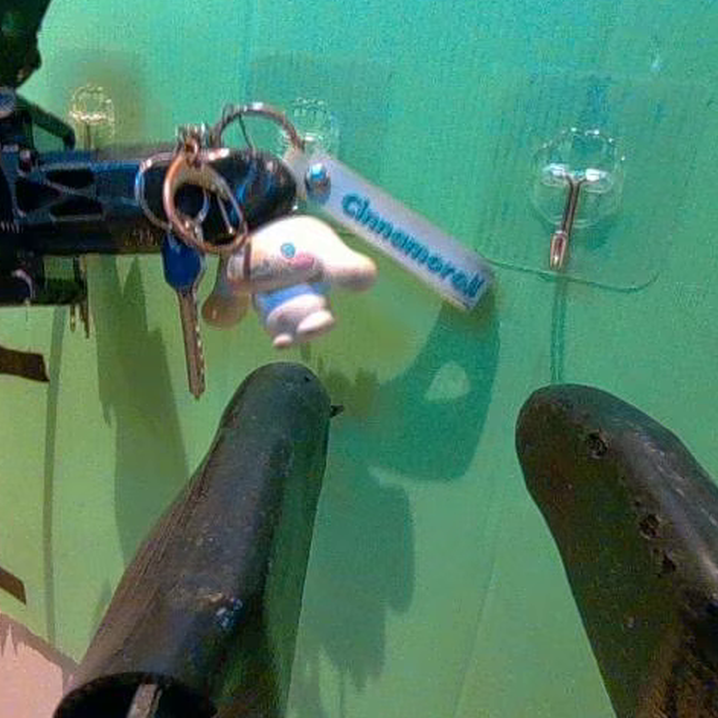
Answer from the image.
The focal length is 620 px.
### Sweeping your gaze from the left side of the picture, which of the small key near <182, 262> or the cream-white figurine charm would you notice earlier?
The small key.

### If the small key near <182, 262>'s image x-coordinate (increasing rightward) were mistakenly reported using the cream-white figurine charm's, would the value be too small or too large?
Too large.

